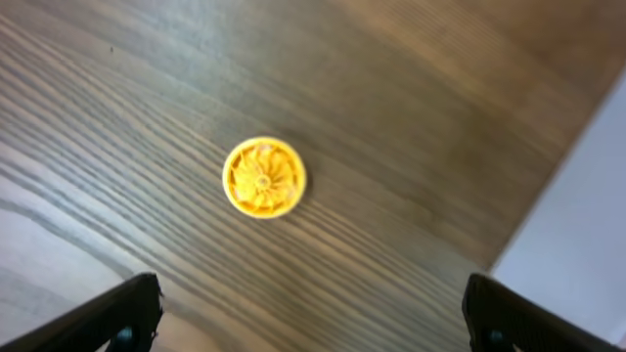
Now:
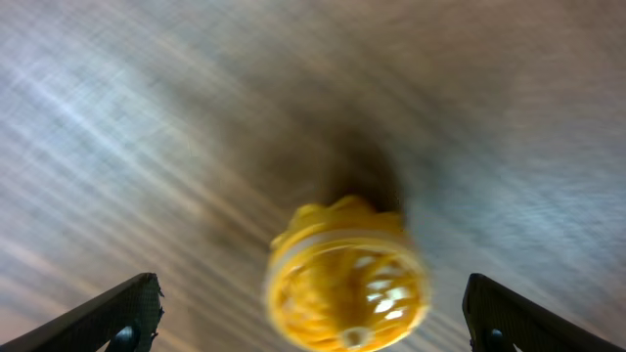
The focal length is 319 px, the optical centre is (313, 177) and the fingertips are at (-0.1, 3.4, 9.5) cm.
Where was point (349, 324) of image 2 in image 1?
[263, 174]
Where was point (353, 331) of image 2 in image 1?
[263, 178]
